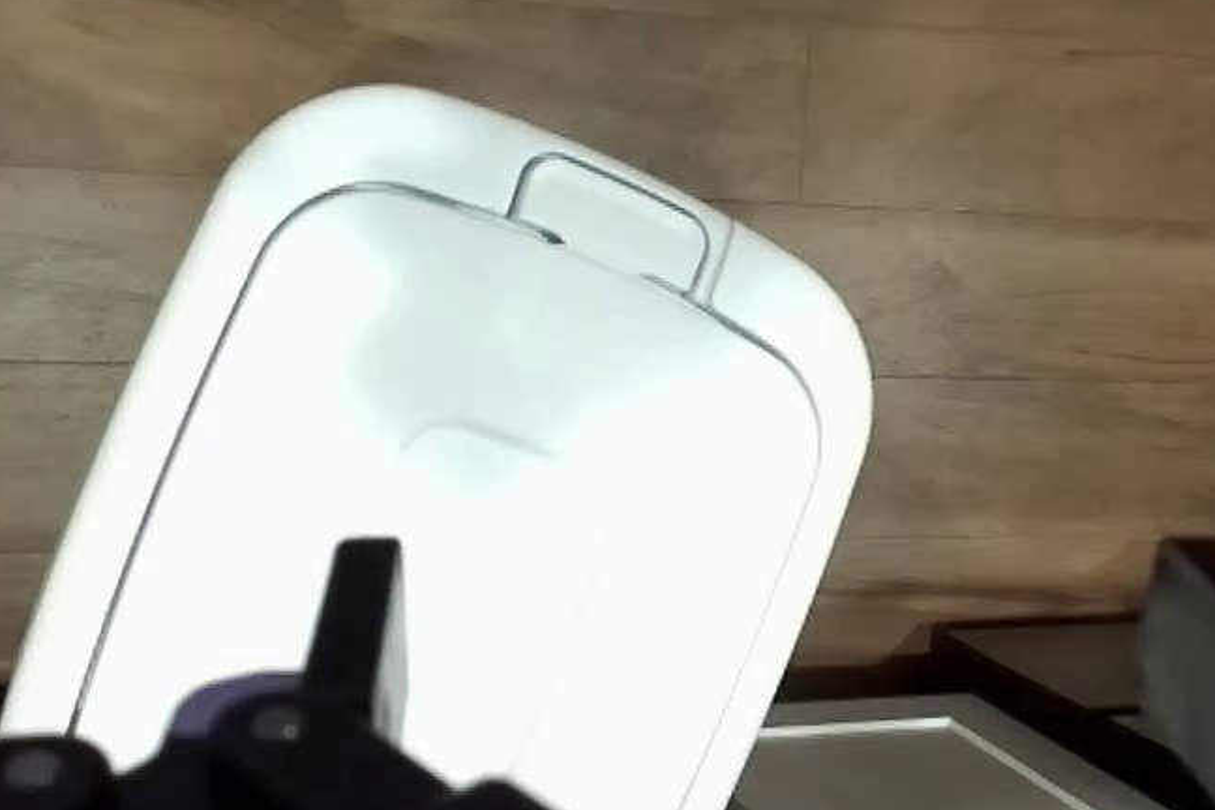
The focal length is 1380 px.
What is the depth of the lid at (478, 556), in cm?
60.7
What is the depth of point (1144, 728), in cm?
106.0
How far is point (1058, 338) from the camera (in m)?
1.28
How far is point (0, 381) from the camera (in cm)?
107.6
